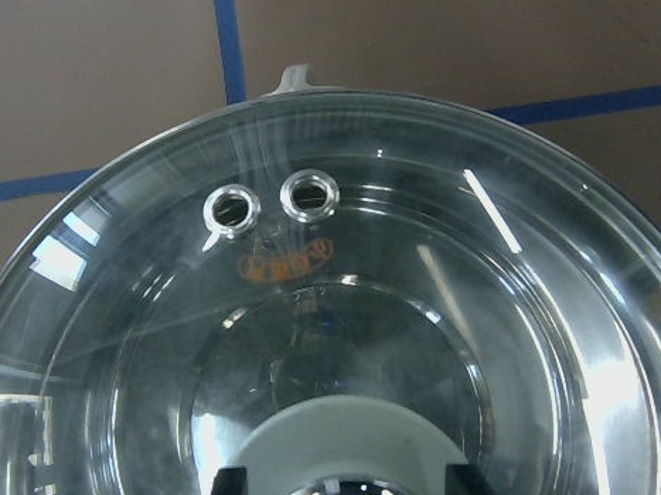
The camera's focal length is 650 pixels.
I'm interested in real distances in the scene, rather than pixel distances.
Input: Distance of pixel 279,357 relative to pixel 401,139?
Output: Around 0.106 m
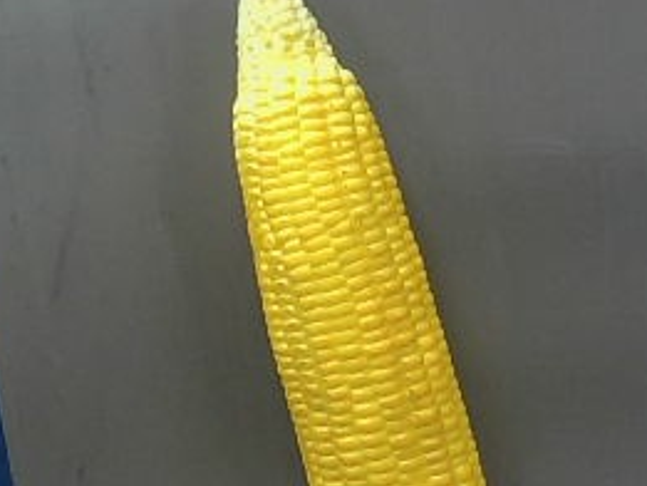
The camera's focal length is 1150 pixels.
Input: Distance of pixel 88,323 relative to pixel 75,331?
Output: Around 0.004 m
